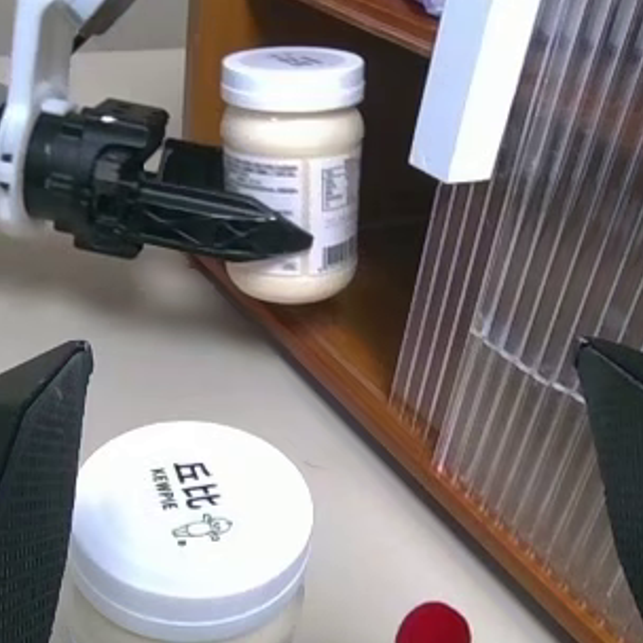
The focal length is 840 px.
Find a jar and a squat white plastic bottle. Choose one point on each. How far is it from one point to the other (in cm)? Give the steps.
Jar: at (191, 512), depth ≈ 17.8 cm
Squat white plastic bottle: at (290, 121), depth ≈ 31.7 cm
Difference in the image plane ≈ 11.9 cm
Depth difference = 31.7 - 17.8 = 13.9 cm
Distance = √(difference in the image plane² + depth difference²) = √(11.9² + 13.9²) = 18.3 cm
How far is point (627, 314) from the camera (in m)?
0.224
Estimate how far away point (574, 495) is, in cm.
25.0
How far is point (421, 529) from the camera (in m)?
0.303
